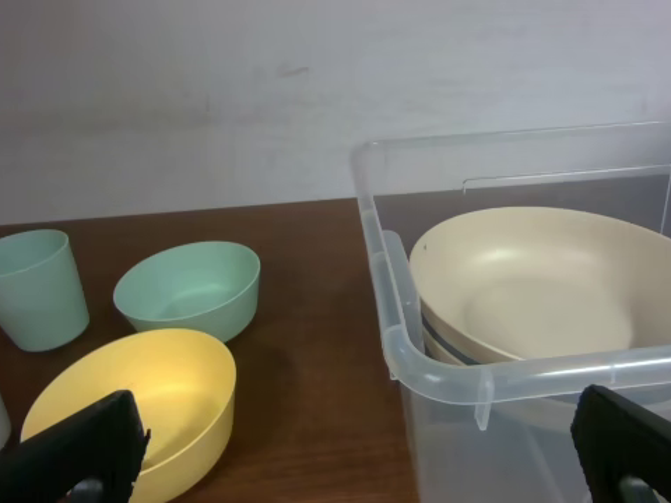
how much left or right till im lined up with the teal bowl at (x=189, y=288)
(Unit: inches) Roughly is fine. 6 inches left
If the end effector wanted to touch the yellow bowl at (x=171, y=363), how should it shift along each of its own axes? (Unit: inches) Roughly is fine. 5 inches left; 5 inches down; 7 inches forward
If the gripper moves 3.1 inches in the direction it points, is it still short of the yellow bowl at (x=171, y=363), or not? Yes
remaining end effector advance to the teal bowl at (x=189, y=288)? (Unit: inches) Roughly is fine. About 12 inches
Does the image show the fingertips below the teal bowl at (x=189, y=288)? Yes
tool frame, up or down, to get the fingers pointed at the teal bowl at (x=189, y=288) Down
